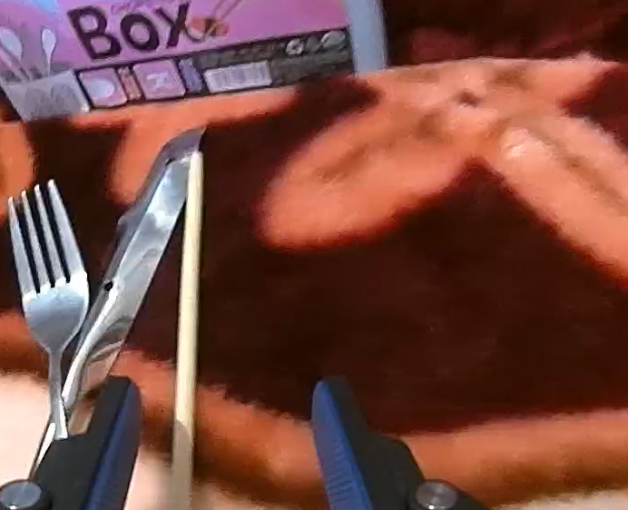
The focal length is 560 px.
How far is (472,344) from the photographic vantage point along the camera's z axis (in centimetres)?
13.9

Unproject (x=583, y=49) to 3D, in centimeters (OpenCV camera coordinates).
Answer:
(12.5, -9.0, 21.9)

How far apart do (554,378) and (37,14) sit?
22.7cm

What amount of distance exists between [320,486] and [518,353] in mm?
60

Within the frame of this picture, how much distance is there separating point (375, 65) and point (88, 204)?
4.97 inches

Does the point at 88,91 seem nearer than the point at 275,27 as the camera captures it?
No

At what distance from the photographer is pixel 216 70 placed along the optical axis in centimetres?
21.5

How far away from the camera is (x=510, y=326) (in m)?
0.14

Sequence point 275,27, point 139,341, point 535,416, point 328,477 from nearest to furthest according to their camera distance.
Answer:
point 328,477
point 535,416
point 139,341
point 275,27

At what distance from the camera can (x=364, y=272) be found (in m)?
0.16

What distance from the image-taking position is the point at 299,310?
0.507 feet

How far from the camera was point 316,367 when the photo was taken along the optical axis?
0.471 feet

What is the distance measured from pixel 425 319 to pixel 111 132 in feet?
0.50

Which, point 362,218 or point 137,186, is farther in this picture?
point 137,186

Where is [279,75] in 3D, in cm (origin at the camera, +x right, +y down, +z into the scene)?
(-1.2, -7.2, 21.7)

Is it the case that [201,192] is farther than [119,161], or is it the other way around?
[119,161]

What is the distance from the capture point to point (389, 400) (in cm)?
13.5

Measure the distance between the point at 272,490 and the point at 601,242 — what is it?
113mm

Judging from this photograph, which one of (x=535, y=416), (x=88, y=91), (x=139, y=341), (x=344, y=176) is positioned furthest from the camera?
(x=88, y=91)

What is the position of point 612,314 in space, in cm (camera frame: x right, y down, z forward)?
(8.2, 1.6, 13.5)

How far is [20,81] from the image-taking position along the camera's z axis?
8.97 inches

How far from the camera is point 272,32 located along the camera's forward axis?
20.1 centimetres

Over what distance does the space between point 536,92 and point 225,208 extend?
11.9 cm
